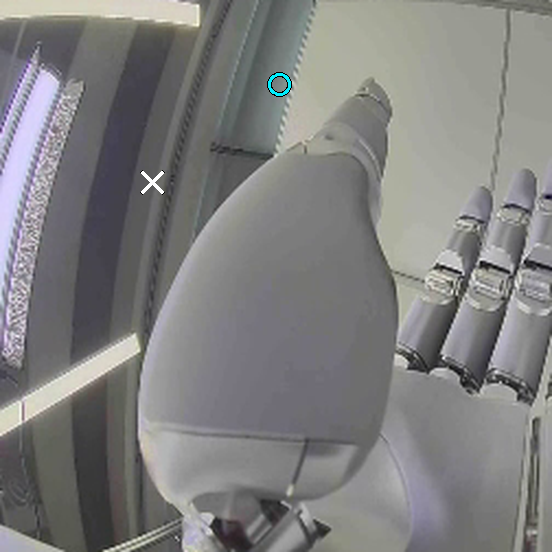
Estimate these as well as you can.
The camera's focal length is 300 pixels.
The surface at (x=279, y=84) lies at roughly 5.7 feet from the camera.
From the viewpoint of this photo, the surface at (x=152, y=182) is 5.9 feet away.
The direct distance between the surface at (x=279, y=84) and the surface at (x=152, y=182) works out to 3.1 feet.
